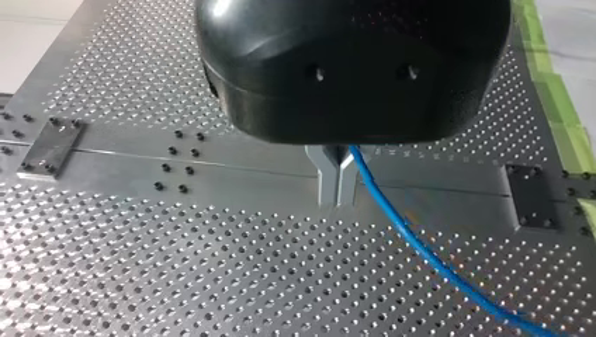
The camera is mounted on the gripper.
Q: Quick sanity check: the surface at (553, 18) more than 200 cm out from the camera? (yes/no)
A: no
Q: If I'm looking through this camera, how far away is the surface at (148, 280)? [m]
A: I'd estimate 0.463 m.
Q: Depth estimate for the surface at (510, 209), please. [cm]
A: It's about 54.1 cm away.
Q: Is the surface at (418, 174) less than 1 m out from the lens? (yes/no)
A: yes
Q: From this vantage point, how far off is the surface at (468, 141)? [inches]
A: That's 24.0 in.
